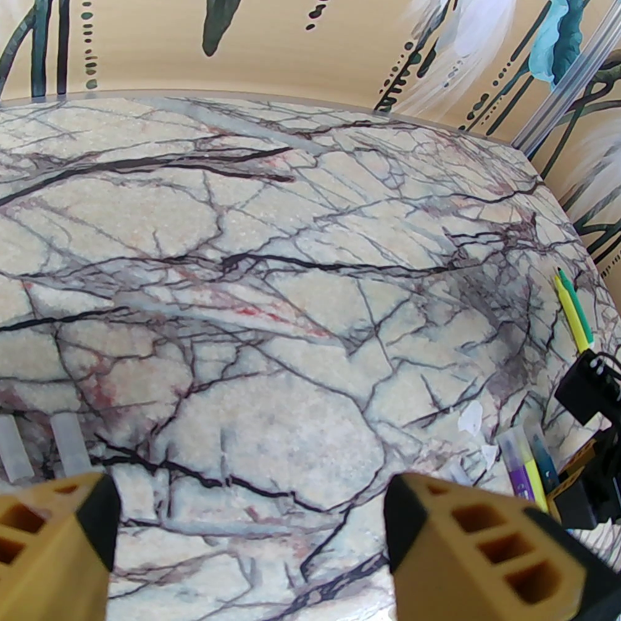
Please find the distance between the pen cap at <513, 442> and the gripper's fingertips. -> Something like 30.7 cm.
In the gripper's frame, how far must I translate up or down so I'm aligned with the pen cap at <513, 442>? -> Move the gripper 16.0 cm down.
